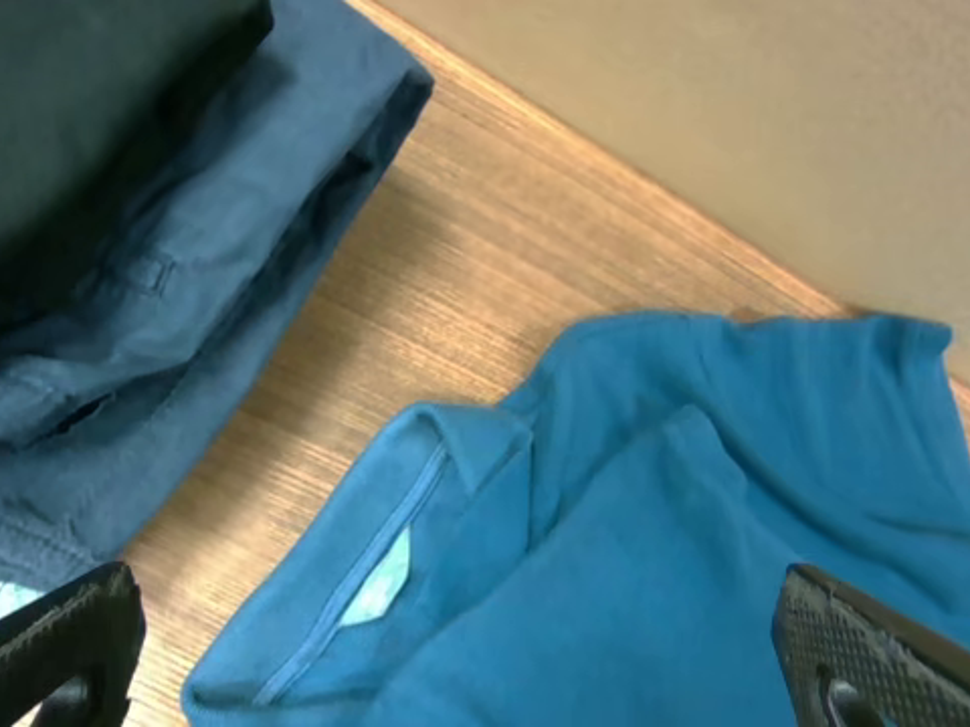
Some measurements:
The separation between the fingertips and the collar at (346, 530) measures 7.9 inches.
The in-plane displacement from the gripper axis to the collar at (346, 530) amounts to 2.0 inches to the left and 4.7 inches down.
